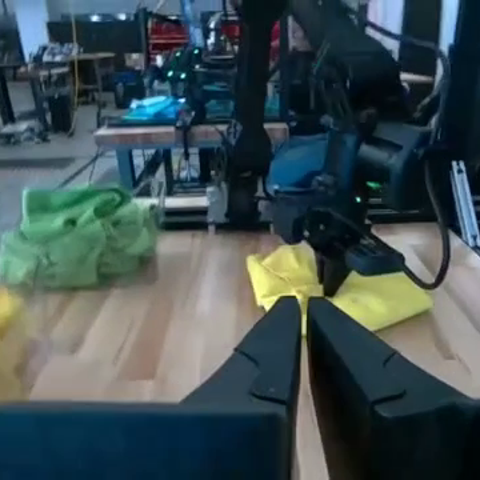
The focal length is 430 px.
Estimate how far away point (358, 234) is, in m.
0.470
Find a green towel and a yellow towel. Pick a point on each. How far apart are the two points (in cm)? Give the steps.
Green towel: pixel (82, 242), depth ≈ 57.2 cm
Yellow towel: pixel (380, 299), depth ≈ 52.4 cm
Offset across the image ≈ 39.0 cm
Depth offset = 57.2 - 52.4 = 4.8 cm
Distance = √(offset across the image² + depth offset²) = √(39.0² + 4.8²) = 39.3 cm
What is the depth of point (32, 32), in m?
4.738
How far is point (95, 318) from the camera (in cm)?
53.3
